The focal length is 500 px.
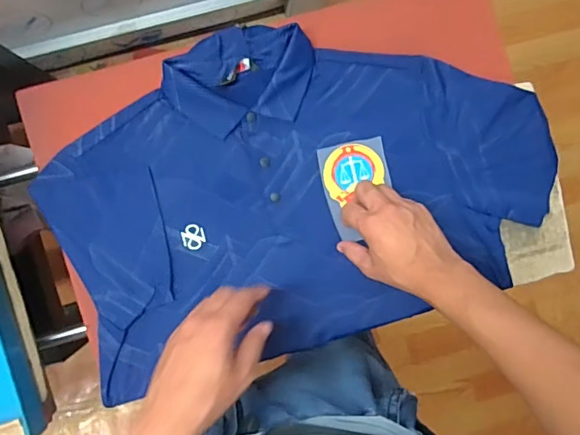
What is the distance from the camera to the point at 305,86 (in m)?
0.617

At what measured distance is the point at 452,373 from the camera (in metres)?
1.405

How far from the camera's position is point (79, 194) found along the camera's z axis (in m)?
0.604

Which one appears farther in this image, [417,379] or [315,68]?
[417,379]

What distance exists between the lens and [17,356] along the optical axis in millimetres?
584

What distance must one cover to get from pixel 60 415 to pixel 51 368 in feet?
0.505

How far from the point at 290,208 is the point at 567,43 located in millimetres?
1292

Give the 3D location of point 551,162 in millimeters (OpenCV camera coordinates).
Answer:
(331, -70, 629)

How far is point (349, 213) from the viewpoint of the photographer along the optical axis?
560mm

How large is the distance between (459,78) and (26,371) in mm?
645

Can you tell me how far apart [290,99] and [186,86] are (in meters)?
0.128

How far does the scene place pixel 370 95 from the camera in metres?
0.628

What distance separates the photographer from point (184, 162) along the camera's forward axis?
616 millimetres

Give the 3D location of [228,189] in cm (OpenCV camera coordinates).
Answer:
(-7.7, -3.5, 62.1)

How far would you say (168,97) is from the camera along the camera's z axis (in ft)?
1.978

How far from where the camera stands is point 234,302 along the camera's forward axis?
0.477 m

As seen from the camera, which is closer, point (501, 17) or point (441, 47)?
point (441, 47)

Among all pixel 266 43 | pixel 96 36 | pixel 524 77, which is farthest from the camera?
pixel 524 77

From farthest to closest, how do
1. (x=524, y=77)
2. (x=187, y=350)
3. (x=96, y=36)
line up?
1. (x=524, y=77)
2. (x=96, y=36)
3. (x=187, y=350)

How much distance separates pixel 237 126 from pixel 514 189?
35.4 cm

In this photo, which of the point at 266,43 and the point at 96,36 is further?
the point at 96,36

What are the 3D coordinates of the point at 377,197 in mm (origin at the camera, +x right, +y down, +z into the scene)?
(96, -22, 547)

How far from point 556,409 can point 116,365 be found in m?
0.484
